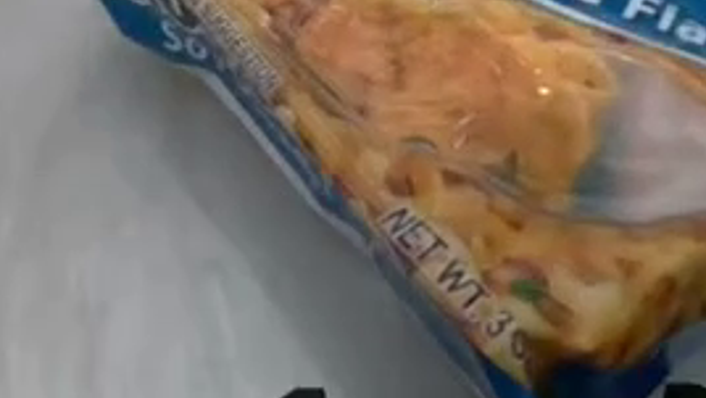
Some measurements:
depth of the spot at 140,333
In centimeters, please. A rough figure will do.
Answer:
12 cm
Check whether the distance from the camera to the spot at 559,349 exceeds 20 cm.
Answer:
nope
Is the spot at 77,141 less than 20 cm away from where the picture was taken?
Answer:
yep
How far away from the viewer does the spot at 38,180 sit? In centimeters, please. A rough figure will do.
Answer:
13 cm
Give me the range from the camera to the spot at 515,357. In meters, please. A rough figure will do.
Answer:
0.08 m
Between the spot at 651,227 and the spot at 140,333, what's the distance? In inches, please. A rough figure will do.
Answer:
3 in
